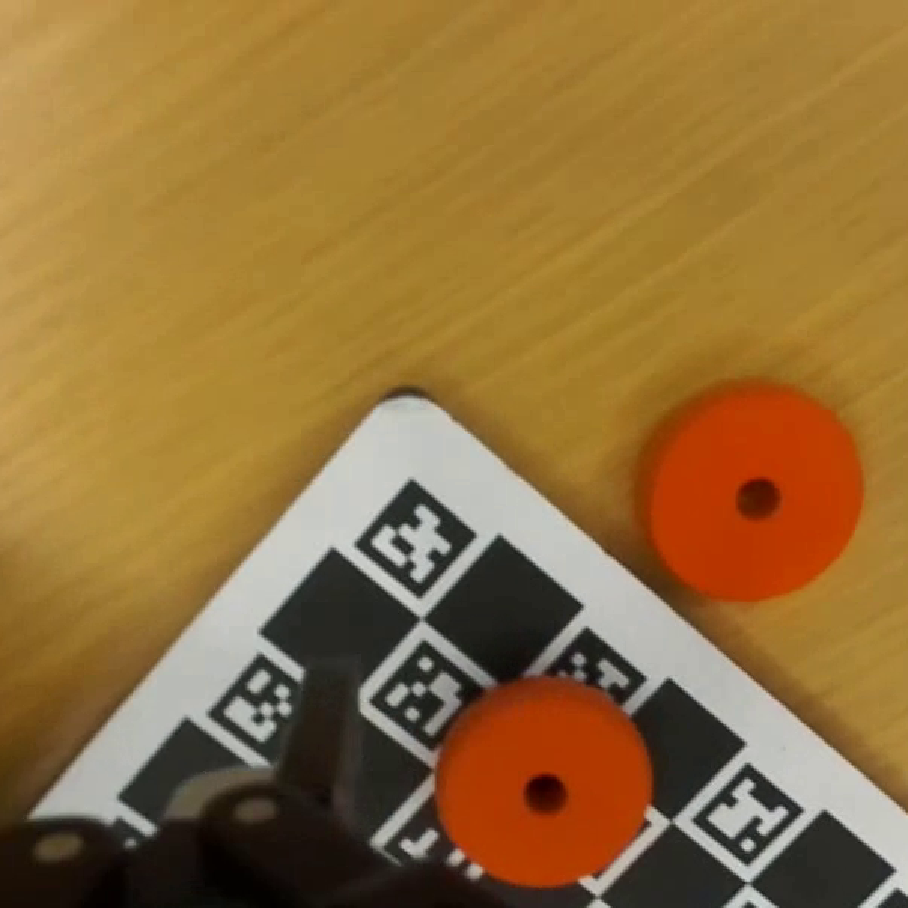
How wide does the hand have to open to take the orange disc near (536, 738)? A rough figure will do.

around 0.04 m

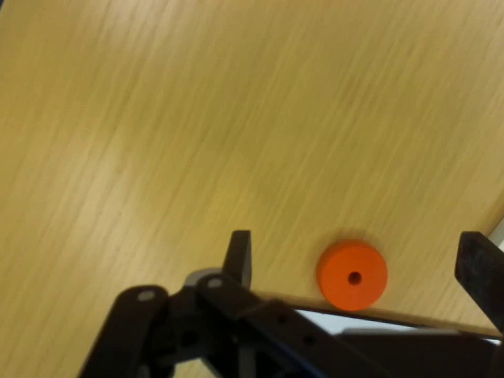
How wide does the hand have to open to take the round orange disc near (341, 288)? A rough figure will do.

around 0.04 m

